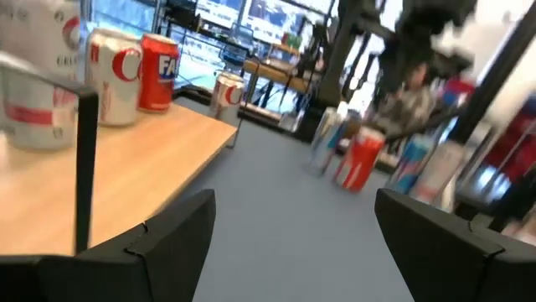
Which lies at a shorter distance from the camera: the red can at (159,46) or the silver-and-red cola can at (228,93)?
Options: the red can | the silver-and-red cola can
the red can
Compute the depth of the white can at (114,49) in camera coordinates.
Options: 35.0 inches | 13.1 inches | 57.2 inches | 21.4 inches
13.1 inches
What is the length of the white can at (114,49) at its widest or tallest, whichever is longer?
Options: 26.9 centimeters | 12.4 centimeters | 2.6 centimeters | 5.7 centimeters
12.4 centimeters
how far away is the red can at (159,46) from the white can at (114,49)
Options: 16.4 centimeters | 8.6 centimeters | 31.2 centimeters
8.6 centimeters
